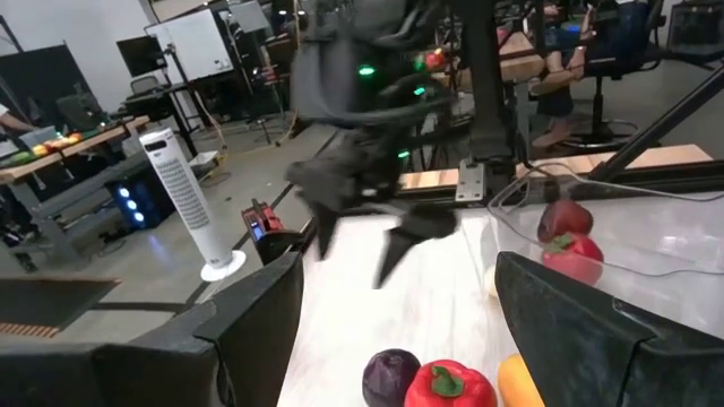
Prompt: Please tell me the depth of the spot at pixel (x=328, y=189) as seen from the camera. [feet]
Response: 1.0ft

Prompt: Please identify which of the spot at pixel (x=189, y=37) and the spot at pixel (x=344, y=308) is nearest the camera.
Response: The spot at pixel (x=344, y=308)

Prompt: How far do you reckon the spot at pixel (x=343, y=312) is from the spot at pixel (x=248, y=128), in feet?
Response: 18.0ft

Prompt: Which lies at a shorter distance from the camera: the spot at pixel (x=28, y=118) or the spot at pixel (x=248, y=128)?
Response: The spot at pixel (x=28, y=118)

